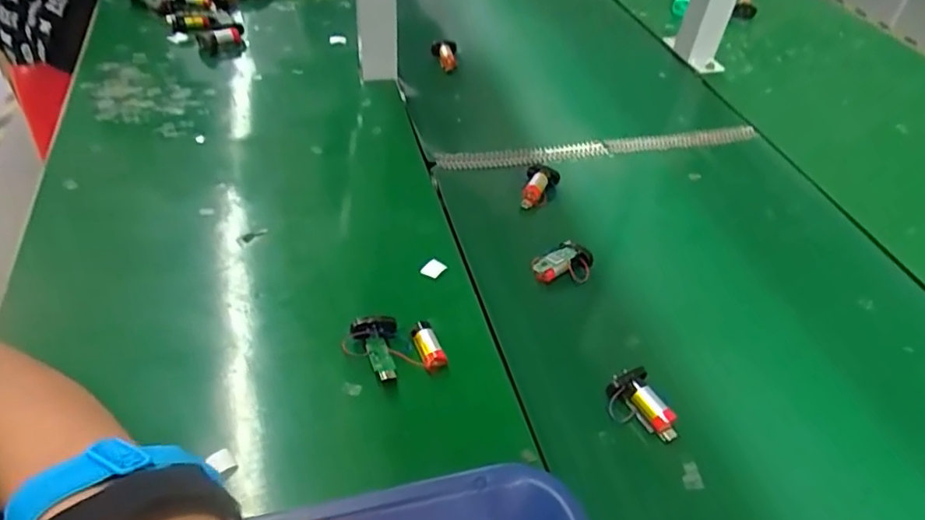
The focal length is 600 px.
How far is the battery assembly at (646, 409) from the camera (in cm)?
42.0
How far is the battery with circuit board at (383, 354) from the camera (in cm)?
42.9
